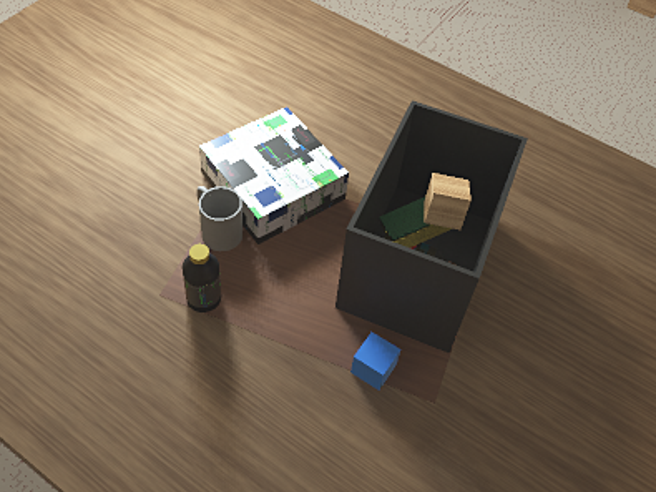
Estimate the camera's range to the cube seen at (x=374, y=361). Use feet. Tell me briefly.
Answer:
3.9 feet or so.
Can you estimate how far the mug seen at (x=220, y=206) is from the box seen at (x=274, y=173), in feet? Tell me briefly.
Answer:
Around 0.4 feet.
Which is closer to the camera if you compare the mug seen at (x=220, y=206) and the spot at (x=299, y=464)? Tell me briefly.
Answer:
The spot at (x=299, y=464), I think.
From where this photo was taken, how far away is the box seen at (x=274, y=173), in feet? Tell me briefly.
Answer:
Estimated at 4.4 feet.
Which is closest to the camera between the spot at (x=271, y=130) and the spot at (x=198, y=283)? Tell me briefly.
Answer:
The nearer one is the spot at (x=198, y=283).
